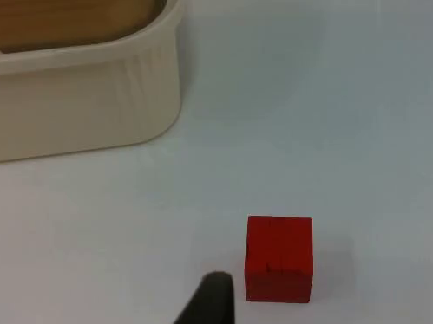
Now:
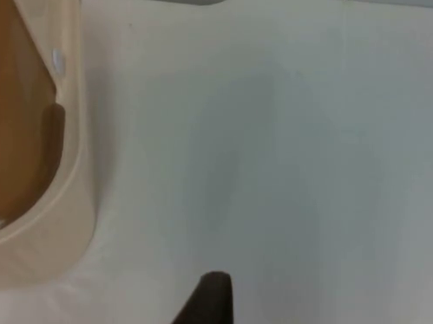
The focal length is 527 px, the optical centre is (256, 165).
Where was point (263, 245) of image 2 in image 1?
[318, 122]
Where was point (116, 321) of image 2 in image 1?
[199, 171]
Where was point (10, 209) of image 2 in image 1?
[131, 30]
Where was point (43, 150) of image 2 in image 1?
out of view
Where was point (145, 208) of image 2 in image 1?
[218, 100]
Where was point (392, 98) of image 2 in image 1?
[422, 25]
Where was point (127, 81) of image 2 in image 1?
[200, 23]
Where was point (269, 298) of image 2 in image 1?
[325, 155]
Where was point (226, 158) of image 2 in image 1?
[283, 67]
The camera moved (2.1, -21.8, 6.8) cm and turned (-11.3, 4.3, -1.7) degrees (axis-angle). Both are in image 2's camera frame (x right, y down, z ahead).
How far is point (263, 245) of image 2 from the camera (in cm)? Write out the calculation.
Match in image 1: (318, 122)
Lens distortion: small
With the camera's turn undone = (318, 122) rotated by (11.3, -4.3, 1.7) degrees = (282, 16)
Disparity in y = 16 - 245 = -229 px
Pixels from centre = 16 - 165 = -149 px
Depth = (focal length * move down - pixels from centre * move ahead) / disparity = (527 * (-21.8) - (-149) * 6.8) / (-229) = (-11488.6 - (-1013.2)) / (-229) = -10475.4 / (-229) = 45.7 cm
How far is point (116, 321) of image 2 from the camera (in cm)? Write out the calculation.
Match in image 1: (199, 171)
Lens distortion: small
With the camera's turn undone = (199, 171) rotated by (11.3, -4.3, 1.7) degrees = (158, 63)
Disparity in y = 63 - 321 = -258 px
Pixels from centre = 63 - 165 = -102 px
Depth = (focal length * move down - pixels from centre * move ahead) / disparity = (527 * (-21.8) - (-102) * 6.8) / (-258) = (-11488.6 - (-693.6)) / (-258) = -10795 / (-258) = 41.8 cm
